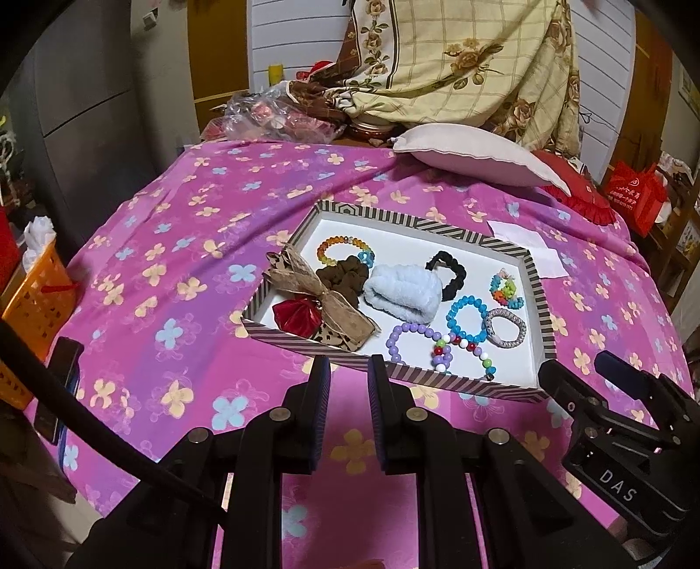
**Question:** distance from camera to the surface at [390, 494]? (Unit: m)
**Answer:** 0.178m

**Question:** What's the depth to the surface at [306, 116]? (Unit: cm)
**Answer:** 72.8cm

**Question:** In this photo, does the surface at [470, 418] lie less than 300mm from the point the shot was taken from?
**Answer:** yep

